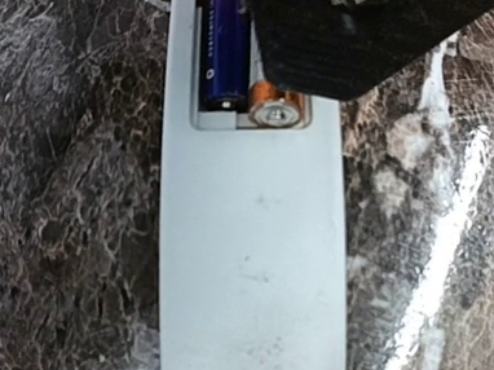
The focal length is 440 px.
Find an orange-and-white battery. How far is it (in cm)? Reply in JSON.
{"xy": [276, 102], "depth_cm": 8.0}
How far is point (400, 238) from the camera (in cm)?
10.1
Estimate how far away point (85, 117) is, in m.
0.11
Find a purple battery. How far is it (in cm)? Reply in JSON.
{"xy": [224, 18], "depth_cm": 8.8}
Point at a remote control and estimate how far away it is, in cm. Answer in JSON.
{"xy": [252, 283], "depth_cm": 8.0}
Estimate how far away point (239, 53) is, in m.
0.09
